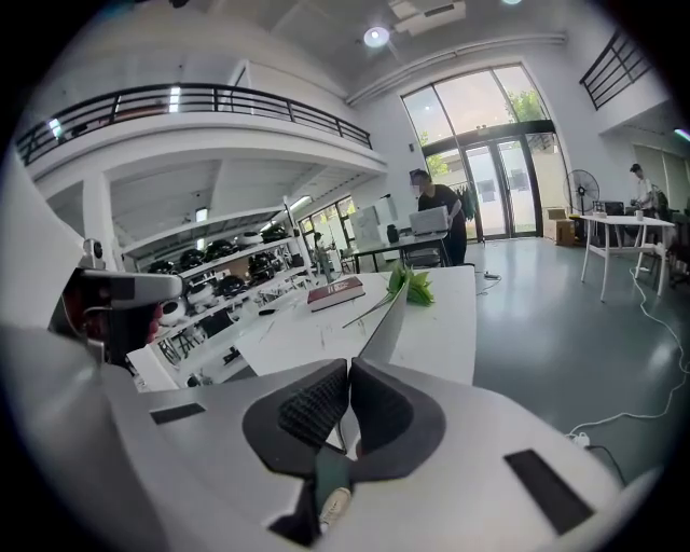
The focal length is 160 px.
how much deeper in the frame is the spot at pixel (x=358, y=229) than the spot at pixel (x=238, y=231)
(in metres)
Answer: 2.72
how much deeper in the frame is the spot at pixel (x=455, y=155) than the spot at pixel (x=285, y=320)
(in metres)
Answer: 2.44
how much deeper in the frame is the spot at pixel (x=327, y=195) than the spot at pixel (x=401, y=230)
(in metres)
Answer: 1.00
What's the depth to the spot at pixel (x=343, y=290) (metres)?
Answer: 0.63
